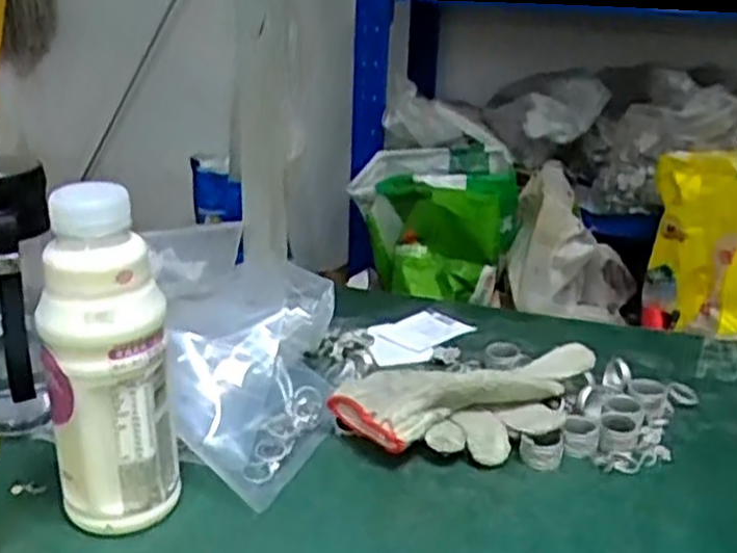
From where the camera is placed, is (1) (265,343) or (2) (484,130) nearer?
(1) (265,343)

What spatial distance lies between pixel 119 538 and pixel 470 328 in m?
0.379

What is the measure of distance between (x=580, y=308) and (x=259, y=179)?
117.4cm

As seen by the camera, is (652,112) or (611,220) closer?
(652,112)

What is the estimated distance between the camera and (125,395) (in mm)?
438

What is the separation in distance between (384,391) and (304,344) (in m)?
0.087

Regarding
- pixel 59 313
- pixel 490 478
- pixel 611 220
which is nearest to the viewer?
pixel 59 313

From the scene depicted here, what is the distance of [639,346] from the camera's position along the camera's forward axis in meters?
0.693

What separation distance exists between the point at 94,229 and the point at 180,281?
0.251 m

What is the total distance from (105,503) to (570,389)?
34.5cm

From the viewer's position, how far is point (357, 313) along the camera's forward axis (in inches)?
29.46

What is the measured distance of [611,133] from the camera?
168.1 cm

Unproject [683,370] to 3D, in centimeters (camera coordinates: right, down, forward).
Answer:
(25.7, 7.7, 67.5)

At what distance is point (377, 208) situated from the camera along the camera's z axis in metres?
1.760

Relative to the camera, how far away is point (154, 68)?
2.044m

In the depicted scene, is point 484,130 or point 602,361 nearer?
point 602,361

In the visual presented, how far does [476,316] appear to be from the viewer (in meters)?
0.760

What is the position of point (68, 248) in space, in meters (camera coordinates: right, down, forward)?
(-0.153, -0.014, 0.417)

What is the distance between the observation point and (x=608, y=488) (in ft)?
1.694

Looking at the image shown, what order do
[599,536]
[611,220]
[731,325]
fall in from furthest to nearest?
[611,220], [731,325], [599,536]

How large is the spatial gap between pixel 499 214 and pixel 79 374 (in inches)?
51.64

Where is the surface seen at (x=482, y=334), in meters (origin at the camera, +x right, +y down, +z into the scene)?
(0.100, 0.050, 0.718)

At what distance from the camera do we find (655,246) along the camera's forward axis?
61.67 inches
